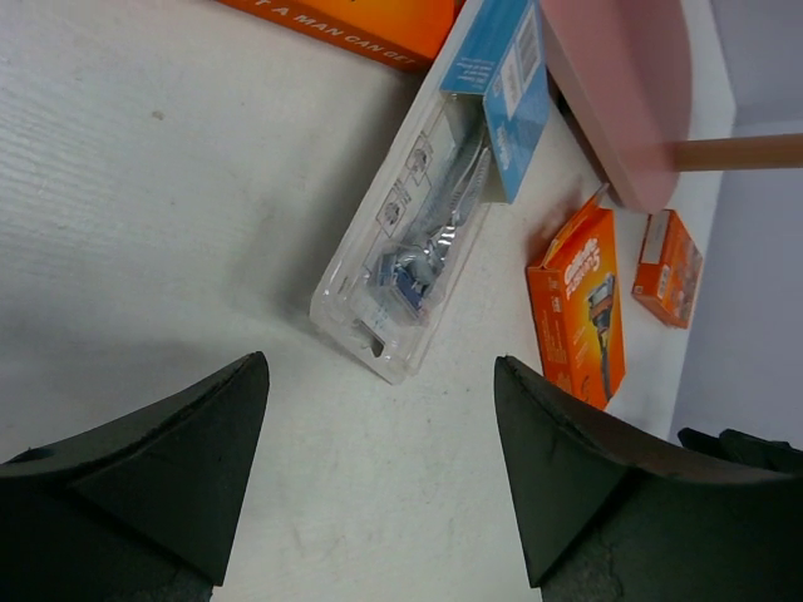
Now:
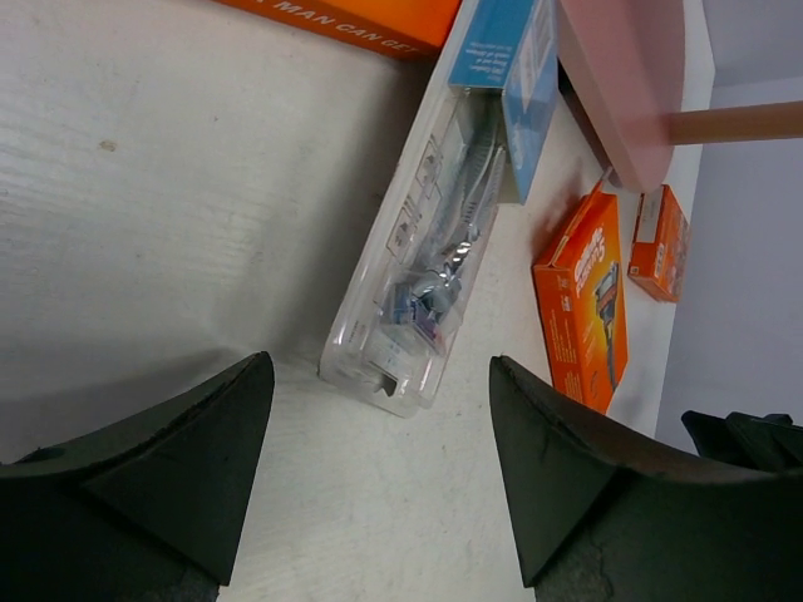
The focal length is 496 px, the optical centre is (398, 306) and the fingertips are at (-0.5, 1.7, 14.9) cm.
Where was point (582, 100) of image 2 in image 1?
[580, 121]
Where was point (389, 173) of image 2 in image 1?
[381, 158]
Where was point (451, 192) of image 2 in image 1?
[441, 184]
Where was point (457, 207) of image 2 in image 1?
[445, 197]
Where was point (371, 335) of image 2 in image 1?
[359, 293]
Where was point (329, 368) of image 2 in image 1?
[318, 315]
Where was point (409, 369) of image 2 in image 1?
[396, 336]
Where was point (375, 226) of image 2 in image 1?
[366, 199]
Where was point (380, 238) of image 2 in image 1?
[370, 210]
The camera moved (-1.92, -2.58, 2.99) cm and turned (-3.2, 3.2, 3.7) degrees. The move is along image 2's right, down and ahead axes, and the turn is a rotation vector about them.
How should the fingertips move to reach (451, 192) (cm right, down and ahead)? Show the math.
Match in image 1: (441, 184)
Lens distortion: small
With the camera's turn undone = (441, 184) rotated by (3.2, -3.2, -3.7) degrees = (405, 153)
Disparity in x = 405 - 451 = -46 px
Pixels from centre = 405 - 398 = 7 px
Depth = (focal length · move right - pixels from centre · move ahead) / disparity = (496 · (-1.92) - 7 · 2.99) / (-46) = (-952.32 - 20.93) / (-46) = -973.25 / (-46) = 21.2 cm
Right of the camera = (x - centre x) · depth / focal length = (451 - 398) · 21.2 / 496 = 2.3 cm
Down from the camera = (y - centre y) · depth / focal length = (192 - 306) · 21.2 / 496 = -4.9 cm
From the fingertips = (right, down, depth) - fingertips = (2.3, -4.9, 21.2) - (-0.5, 1.7, 14.9) = (2.8, -6.6, 6.3) cm
Would the fingertips close on that exact spot? no
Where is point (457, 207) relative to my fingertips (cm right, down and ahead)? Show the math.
Match in image 1: (445, 197)
Lens distortion: small
With the camera's turn undone = (445, 197) rotated by (3.2, -3.2, -3.7) degrees = (410, 166)
Disparity in x = 410 - 457 = -47 px
Pixels from centre = 410 - 398 = 12 px
Depth = (focal length · move right - pixels from centre · move ahead) / disparity = (496 · (-1.92) - 12 · 2.99) / (-47) = (-952.32 - 35.88) / (-47) = -988.2 / (-47) = 21.0 cm
Right of the camera = (x - centre x) · depth / focal length = (457 - 398) · 21.0 / 496 = 2.5 cm
Down from the camera = (y - centre y) · depth / focal length = (207 - 306) · 21.0 / 496 = -4.2 cm
From the fingertips = (right, down, depth) - fingertips = (2.5, -4.2, 21.0) - (-0.5, 1.7, 14.9) = (3.0, -5.9, 6.1) cm
Would the fingertips close on that exact spot? no
